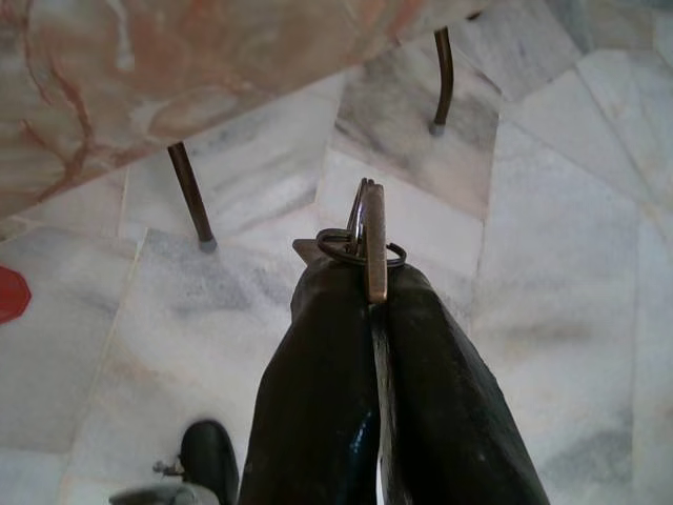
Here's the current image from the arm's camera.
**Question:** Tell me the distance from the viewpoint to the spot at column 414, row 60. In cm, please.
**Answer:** 86.1cm

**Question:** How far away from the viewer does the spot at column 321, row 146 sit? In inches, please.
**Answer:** 30.3in

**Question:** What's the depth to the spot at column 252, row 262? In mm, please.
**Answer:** 692mm

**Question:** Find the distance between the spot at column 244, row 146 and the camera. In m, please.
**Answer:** 0.741m

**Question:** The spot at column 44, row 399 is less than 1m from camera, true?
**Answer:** yes

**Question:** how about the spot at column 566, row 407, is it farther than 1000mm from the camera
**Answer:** no

